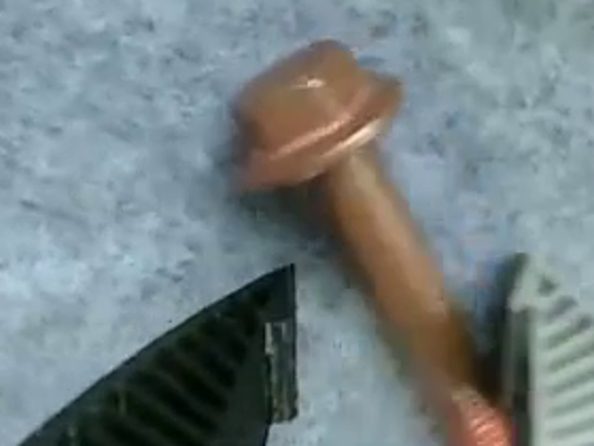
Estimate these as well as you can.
Need depth of the spot at pixel x=380, y=117 from the camera. It's roughly 10.7 cm from the lens.
Is the spot at pixel x=404, y=58 at less than 20 cm from the camera? Reply YES or NO. YES
In this picture, how far from the camera is the spot at pixel x=410, y=421? Its depth is about 12.6 cm.
What distance is the spot at pixel x=310, y=427 from the camera at? 12.6 cm, roughly.
What is the depth value of the spot at pixel x=45, y=81? The camera is 11.0 cm from the spot at pixel x=45, y=81.
I need the actual distance from the spot at pixel x=310, y=427 to the spot at pixel x=45, y=81, not the on-screen one. I'd say 5.4 cm.
The spot at pixel x=404, y=58 to the spot at pixel x=410, y=421, how far? approx 4.7 cm
